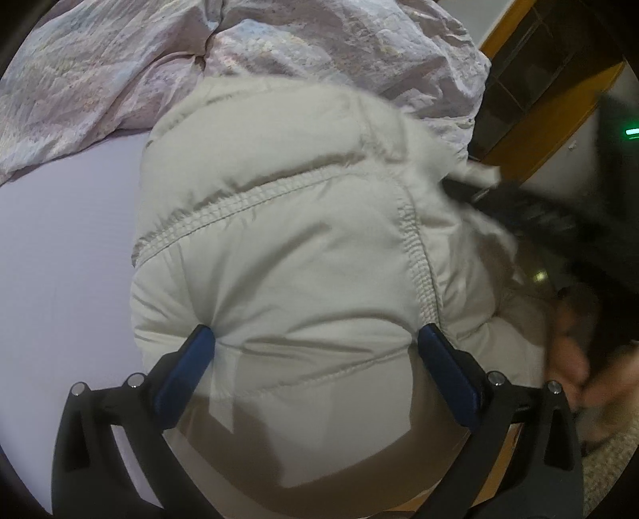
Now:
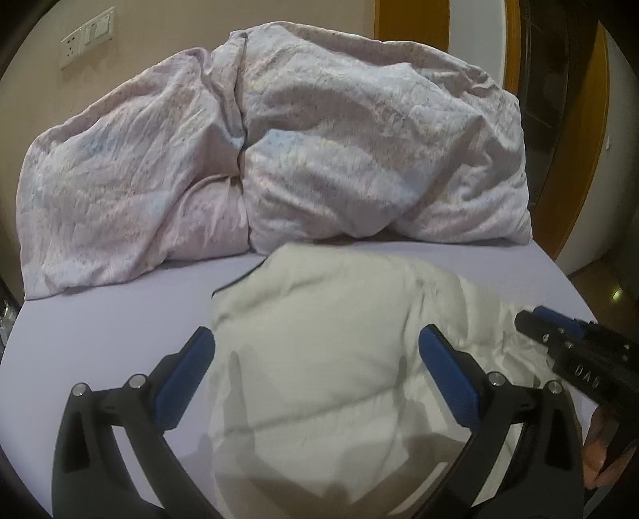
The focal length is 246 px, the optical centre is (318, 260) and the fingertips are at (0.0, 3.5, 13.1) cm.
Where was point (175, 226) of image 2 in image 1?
[135, 93]
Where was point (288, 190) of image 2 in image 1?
[249, 70]
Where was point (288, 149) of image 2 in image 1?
[258, 36]
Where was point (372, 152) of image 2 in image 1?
[333, 54]
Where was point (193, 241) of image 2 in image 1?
[149, 107]
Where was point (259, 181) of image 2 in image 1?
[223, 60]
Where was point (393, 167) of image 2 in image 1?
[348, 71]
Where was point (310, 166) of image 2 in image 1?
[274, 53]
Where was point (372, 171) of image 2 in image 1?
[327, 69]
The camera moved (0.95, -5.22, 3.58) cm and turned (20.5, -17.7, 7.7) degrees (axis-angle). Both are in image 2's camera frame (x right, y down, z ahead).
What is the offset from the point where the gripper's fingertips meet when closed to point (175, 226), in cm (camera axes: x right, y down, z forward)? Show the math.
Match in image 1: (135, 93)
Lens distortion: too large to triangulate
Depth ≈ 29.5 cm
Right of the camera ≈ -19.6 cm
Down from the camera ≈ -4.7 cm
Offset = (right, down, depth) - fingertips = (-19.6, -4.7, 29.5) - (0.0, 3.5, 13.1) = (-19.6, -8.2, 16.4) cm
If I closed now, would that point be between the fingertips? no
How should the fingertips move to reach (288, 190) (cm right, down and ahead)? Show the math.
Match in image 1: (249, 70)
Lens distortion: too large to triangulate
Depth ≈ 30.8 cm
Right of the camera ≈ -3.8 cm
Down from the camera ≈ -9.1 cm
Offset = (right, down, depth) - fingertips = (-3.8, -9.1, 30.8) - (0.0, 3.5, 13.1) = (-3.8, -12.6, 17.7) cm
If I closed now, would that point be between the fingertips? no
